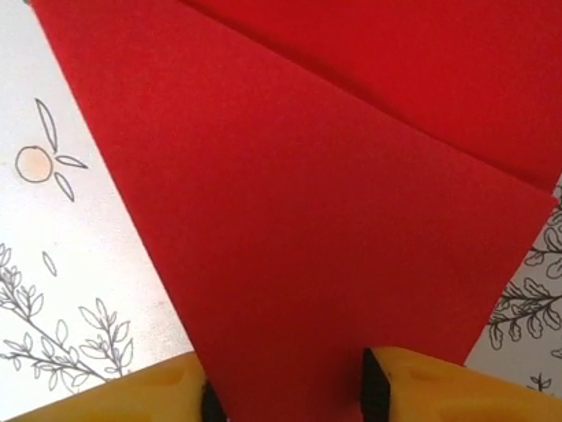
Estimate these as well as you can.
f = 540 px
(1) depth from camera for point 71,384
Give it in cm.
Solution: Somewhere near 11.9 centimeters.
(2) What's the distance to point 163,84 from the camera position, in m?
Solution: That's 0.095 meters.
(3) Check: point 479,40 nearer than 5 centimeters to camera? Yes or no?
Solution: No.
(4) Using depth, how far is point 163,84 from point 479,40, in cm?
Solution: Looks like 5.7 centimeters.
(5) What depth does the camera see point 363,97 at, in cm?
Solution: Roughly 9.6 centimeters.
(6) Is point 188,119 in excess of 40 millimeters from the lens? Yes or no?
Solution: Yes.
